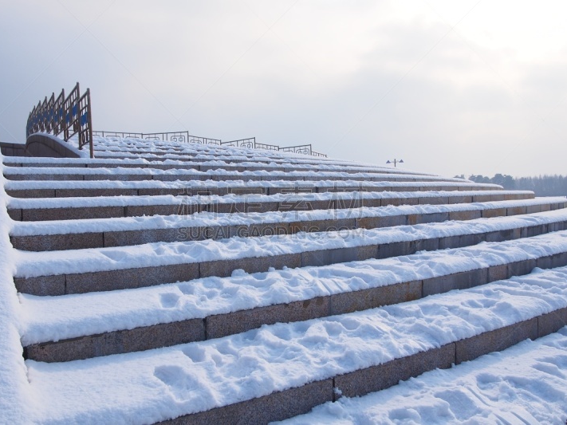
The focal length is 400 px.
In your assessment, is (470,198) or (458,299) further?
(470,198)

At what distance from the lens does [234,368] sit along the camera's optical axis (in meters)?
2.23

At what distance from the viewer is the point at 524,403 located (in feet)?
7.69

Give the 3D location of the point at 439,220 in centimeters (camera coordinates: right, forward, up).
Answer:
(227, 591, -12)

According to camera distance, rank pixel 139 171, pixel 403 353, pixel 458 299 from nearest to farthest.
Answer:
pixel 403 353
pixel 458 299
pixel 139 171

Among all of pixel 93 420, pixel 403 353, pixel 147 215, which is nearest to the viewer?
pixel 93 420

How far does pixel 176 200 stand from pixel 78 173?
5.13 ft

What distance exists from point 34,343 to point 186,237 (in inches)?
72.0

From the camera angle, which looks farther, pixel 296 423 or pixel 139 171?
pixel 139 171

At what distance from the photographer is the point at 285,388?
212 centimetres

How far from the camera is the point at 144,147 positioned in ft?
31.6

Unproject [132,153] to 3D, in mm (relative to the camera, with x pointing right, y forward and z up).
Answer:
(-3126, 8227, 1223)

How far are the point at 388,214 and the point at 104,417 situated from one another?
14.0 feet

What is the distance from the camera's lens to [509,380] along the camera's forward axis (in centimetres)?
259

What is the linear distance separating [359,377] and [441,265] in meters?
1.86

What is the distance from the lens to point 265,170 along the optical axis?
315 inches

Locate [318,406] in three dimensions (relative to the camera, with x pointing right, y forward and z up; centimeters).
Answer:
(19, 224, -108)

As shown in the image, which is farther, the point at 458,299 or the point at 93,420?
the point at 458,299

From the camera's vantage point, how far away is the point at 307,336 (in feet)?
8.69

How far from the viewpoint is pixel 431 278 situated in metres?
3.63

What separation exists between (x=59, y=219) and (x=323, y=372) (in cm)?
298

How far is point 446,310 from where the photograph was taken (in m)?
3.24

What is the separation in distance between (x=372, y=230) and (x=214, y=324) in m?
2.71
